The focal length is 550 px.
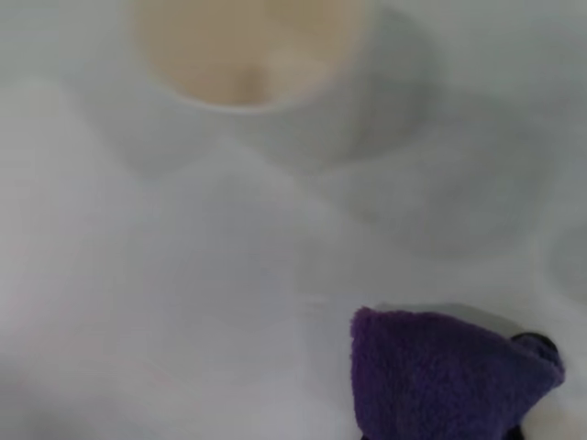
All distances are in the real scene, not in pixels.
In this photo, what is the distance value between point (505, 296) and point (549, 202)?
1.53 inches

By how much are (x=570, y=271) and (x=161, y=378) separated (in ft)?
0.510

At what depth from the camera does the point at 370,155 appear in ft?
0.723

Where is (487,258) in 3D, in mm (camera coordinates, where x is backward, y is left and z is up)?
(-205, -69, -13)

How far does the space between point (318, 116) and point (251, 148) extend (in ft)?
0.100

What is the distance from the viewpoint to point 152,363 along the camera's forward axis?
0.216m

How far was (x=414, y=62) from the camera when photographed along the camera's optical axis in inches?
8.92

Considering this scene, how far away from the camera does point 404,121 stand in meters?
0.221

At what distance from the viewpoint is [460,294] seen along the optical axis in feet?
0.666

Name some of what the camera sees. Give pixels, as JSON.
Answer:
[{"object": "rag", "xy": [440, 386]}]

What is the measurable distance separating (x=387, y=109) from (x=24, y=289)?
166 millimetres

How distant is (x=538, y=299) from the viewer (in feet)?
0.651

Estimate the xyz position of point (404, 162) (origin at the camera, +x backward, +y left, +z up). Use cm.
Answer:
(-21.7, -4.1, 2.3)

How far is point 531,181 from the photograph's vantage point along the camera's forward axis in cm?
20.8

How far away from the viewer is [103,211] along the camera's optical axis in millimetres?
234
